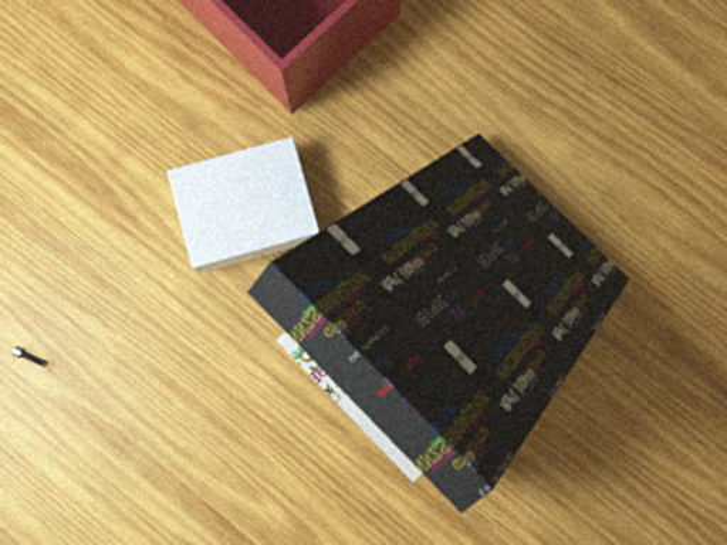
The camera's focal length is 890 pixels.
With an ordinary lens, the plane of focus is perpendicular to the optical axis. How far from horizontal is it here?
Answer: 8°.
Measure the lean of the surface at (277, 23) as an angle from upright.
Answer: 90°.
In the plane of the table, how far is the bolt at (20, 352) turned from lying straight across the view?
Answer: 24°.
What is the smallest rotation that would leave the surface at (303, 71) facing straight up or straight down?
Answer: 90°.
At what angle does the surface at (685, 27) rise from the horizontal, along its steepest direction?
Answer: 0°.
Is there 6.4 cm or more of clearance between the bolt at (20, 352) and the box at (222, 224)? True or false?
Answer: True.
